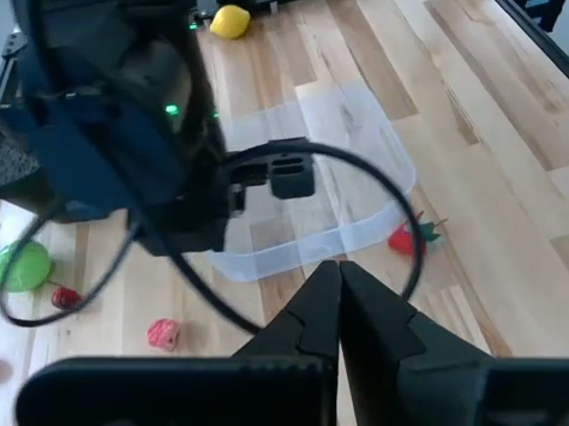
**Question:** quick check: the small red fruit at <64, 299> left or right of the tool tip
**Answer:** Left

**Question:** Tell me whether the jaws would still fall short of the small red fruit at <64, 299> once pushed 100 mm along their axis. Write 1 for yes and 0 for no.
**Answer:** 1

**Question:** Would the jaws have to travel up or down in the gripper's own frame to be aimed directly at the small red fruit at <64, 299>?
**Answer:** Down

